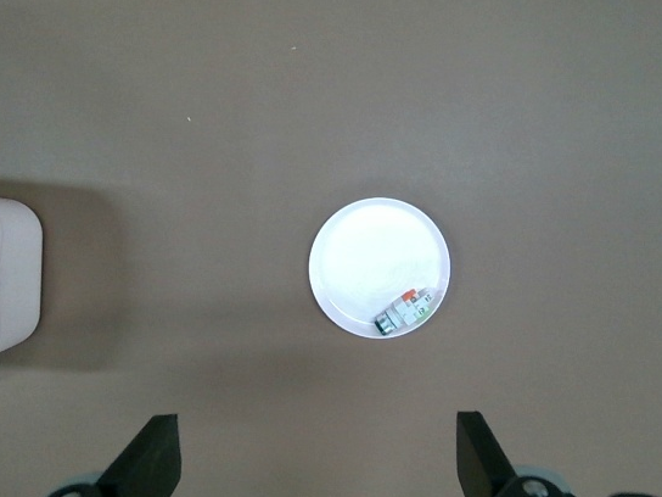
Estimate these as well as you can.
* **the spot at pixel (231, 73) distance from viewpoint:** 63 centimetres
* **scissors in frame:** Nope
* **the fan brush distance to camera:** Not found
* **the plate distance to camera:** 63 centimetres
